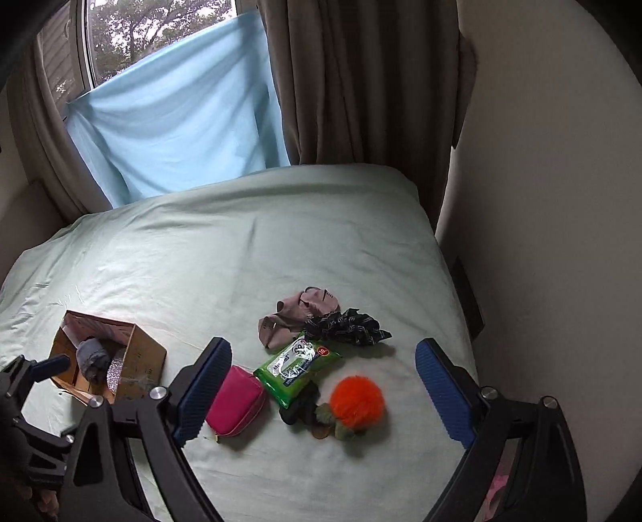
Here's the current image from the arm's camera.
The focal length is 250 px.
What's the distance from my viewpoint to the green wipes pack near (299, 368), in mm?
Roughly 307 mm
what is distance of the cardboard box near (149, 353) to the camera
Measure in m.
Roughly 0.313 m
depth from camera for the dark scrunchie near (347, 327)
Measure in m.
Roughly 0.344 m
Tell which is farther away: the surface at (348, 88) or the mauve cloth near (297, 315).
The surface at (348, 88)
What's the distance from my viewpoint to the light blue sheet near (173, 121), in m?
Roughly 0.711 m
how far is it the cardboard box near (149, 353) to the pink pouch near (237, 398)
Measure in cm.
Roughly 17.2 cm
